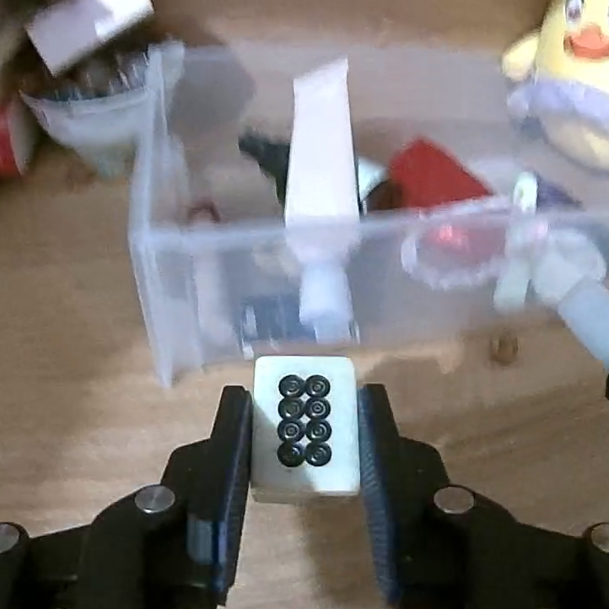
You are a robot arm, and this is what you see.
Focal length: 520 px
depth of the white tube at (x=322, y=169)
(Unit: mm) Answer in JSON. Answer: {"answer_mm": 240}
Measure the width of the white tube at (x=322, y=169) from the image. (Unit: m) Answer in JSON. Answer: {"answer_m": 0.033}
